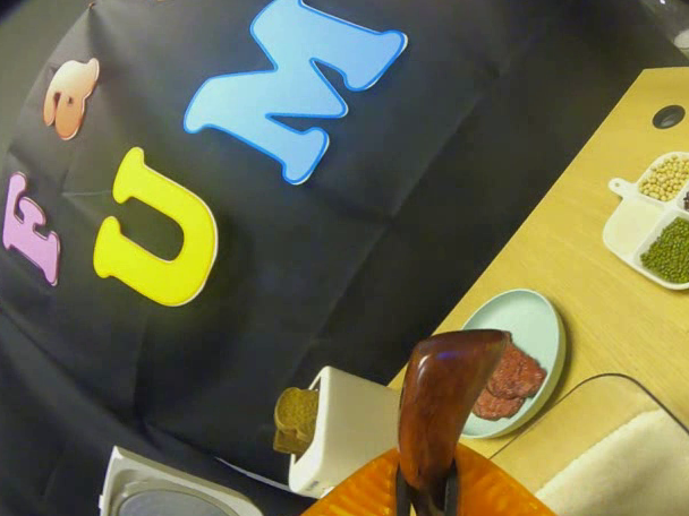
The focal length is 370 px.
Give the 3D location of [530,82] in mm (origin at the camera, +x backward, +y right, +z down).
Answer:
(-490, 289, -350)

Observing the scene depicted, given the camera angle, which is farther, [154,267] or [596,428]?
[154,267]

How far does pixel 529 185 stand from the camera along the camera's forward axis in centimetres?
56.0

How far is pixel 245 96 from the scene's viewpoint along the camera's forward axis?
585 mm

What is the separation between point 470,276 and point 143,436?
1020 millimetres

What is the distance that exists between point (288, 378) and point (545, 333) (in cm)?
57.8

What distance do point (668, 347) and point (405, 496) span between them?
0.279 metres

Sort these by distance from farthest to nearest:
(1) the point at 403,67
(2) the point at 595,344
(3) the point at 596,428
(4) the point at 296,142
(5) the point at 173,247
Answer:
1. (5) the point at 173,247
2. (4) the point at 296,142
3. (1) the point at 403,67
4. (2) the point at 595,344
5. (3) the point at 596,428

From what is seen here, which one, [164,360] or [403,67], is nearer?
[403,67]

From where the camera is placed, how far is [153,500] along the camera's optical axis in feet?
1.074

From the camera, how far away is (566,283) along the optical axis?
388mm

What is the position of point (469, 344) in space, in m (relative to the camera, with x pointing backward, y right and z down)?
(-0.087, 0.032, 0.025)

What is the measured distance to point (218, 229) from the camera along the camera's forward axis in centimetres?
68.1

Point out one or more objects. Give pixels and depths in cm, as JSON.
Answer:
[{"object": "brown wooden spoon", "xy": [436, 395], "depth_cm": 8.8}, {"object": "white toaster", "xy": [340, 429], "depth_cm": 41.2}]

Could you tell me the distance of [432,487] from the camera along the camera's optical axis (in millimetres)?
94

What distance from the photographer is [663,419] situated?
0.172 metres

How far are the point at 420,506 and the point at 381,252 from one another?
572mm

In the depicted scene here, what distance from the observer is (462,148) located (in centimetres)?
56.1
